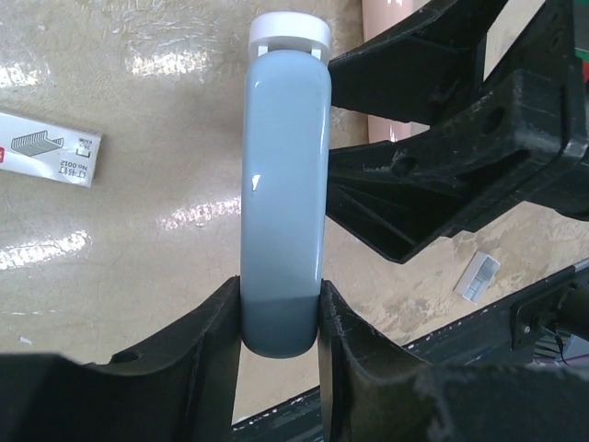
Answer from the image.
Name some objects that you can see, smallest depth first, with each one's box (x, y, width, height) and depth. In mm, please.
small white plastic part: [248, 12, 83, 53], 117 mm
white box: [0, 110, 101, 77], 188 mm
small white plastic part: [455, 250, 46, 54], 397 mm

